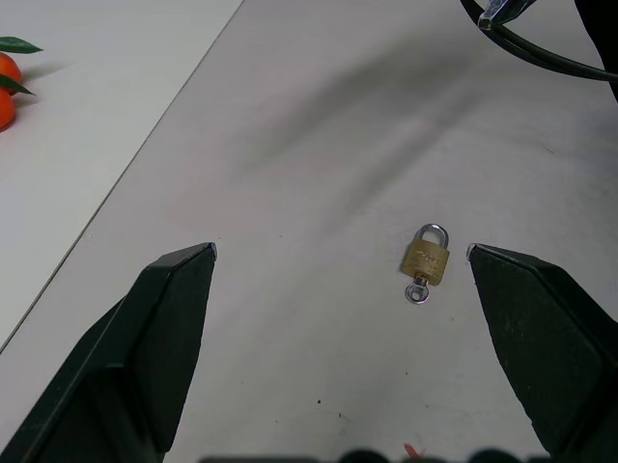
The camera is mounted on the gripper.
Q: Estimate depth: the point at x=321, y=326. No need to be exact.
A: 8 in
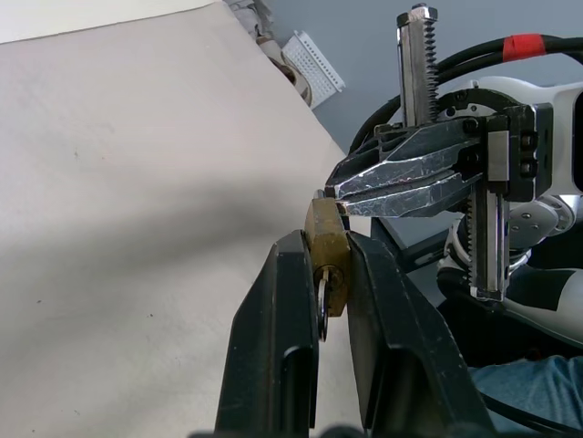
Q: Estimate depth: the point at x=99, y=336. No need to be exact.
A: 7 in
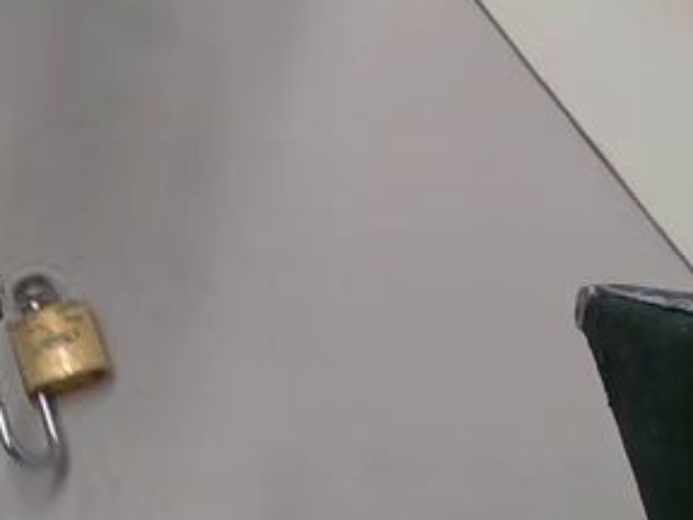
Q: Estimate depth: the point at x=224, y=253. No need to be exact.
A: 11 in
